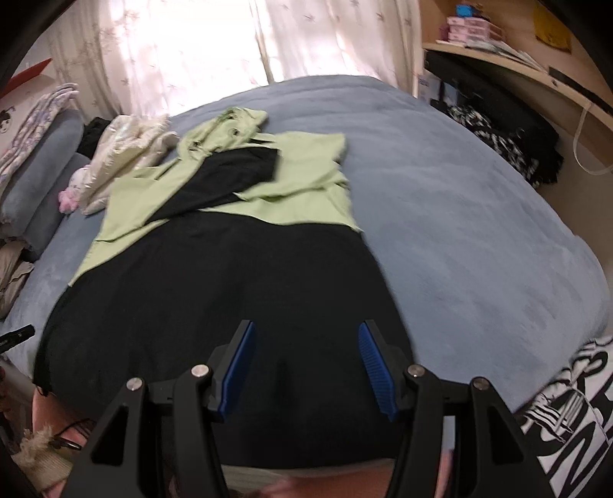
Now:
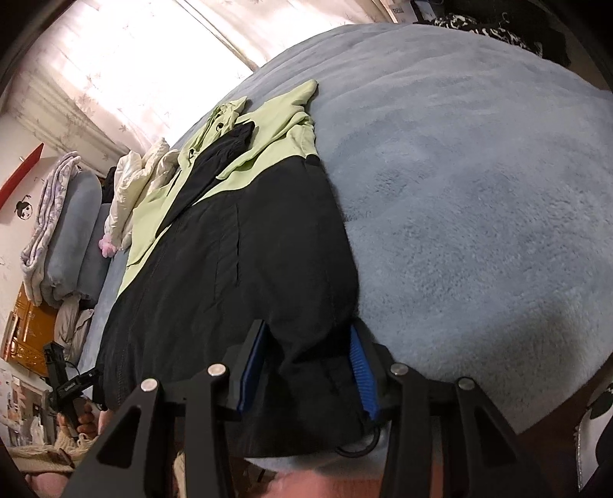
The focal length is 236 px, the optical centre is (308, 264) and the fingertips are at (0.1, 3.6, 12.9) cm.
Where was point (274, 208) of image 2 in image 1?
[328, 270]
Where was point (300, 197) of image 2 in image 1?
[355, 270]
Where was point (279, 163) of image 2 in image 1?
[330, 225]
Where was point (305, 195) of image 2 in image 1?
[359, 270]
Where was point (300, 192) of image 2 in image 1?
[355, 265]
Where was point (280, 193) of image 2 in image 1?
[333, 257]
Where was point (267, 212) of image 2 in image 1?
[320, 269]
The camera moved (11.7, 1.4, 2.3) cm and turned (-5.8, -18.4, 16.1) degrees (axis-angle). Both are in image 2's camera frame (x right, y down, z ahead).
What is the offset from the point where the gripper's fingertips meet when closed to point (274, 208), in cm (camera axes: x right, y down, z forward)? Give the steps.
In image 1: (328, 270)
Lens distortion: small
With the camera's turn undone = (328, 270) rotated by (5.8, 18.4, -16.1) degrees = (406, 228)
Shift in x = 406 - 274 = 132 px
Pixels from centre = 406 - 308 = 98 px
Depth = (focal length · move right - pixels from centre · move ahead) / shift = (236 · 11.7 - 98 · 2.3) / 132 = (2761.2 - 225.4) / 132 = 2535.8 / 132 = 19.2 cm
Right of the camera = (x - centre x) · depth / focal length = (274 - 308) · 19.2 / 236 = -2.8 cm
Down from the camera = (y - centre y) · depth / focal length = (208 - 264) · 19.2 / 236 = -4.6 cm
Offset = (right, down, depth) - fingertips = (-2.8, -4.6, 19.2) - (0.1, 3.6, 12.9) = (-2.9, -8.2, 6.3) cm
Would the fingertips close on that exact spot? no
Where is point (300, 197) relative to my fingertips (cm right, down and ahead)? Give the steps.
In image 1: (355, 270)
Lens distortion: small
With the camera's turn undone = (355, 270) rotated by (5.8, 18.4, -16.1) degrees = (438, 219)
Shift in x = 438 - 300 = 138 px
Pixels from centre = 438 - 308 = 130 px
Depth = (focal length · move right - pixels from centre · move ahead) / shift = (236 · 11.7 - 130 · 2.3) / 138 = (2761.2 - 299) / 138 = 2462.2 / 138 = 17.8 cm
Right of the camera = (x - centre x) · depth / focal length = (300 - 308) · 17.8 / 236 = -0.6 cm
Down from the camera = (y - centre y) · depth / focal length = (197 - 264) · 17.8 / 236 = -5.1 cm
Offset = (right, down, depth) - fingertips = (-0.6, -5.1, 17.8) - (0.1, 3.6, 12.9) = (-0.7, -8.7, 4.9) cm
Would the fingertips close on that exact spot? no
